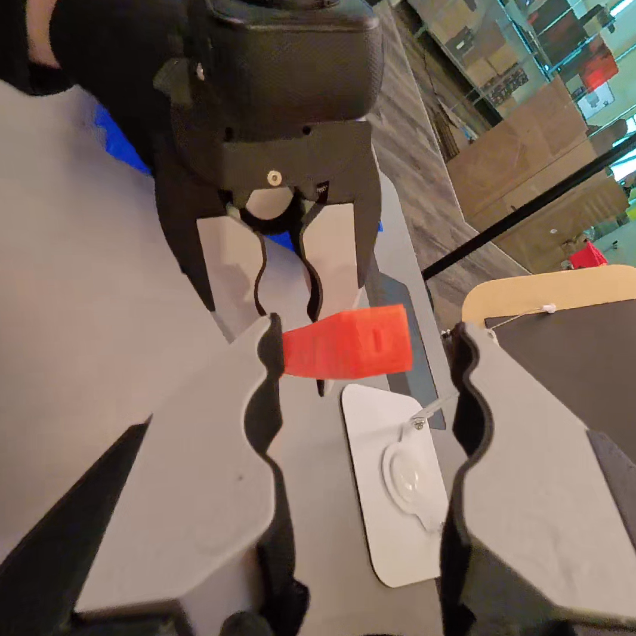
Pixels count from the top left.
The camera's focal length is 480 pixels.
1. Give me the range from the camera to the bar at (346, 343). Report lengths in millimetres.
138 millimetres
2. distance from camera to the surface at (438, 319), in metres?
2.509 metres
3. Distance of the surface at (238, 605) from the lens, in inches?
2.6 inches
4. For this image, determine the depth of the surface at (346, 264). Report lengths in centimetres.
23.1 centimetres
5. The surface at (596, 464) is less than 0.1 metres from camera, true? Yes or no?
yes
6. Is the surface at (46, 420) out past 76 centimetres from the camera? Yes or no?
no
